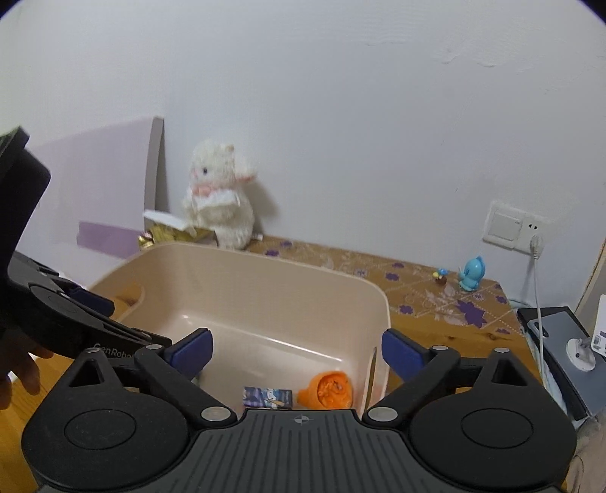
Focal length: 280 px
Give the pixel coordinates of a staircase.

I can't answer that: there isn't a staircase in the photo.

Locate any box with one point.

<268, 396>

